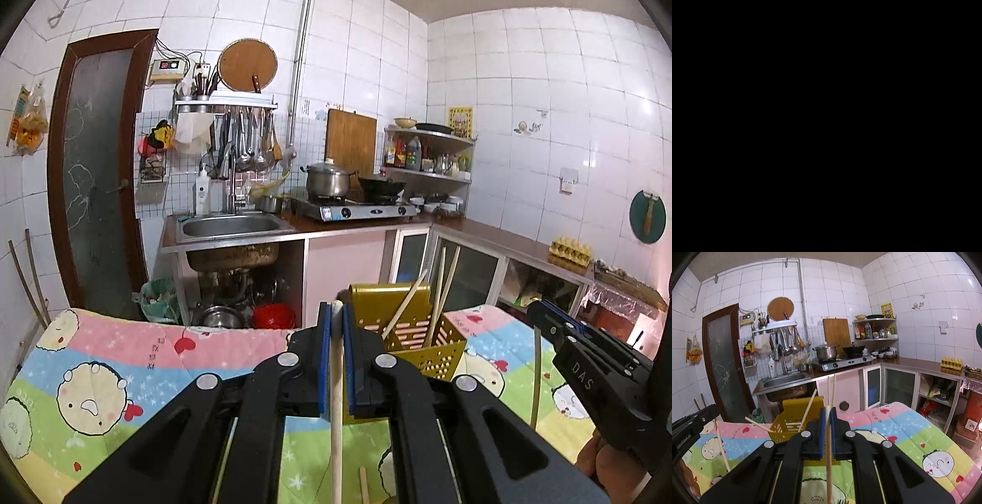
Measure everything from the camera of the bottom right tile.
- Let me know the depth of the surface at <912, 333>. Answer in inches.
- approx. 54.0in
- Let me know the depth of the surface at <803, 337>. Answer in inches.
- approx. 61.0in
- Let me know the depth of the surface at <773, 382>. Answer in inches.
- approx. 46.5in
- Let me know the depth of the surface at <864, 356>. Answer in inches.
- approx. 58.8in
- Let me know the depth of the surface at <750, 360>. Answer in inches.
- approx. 45.8in
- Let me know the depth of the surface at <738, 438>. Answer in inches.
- approx. 13.4in
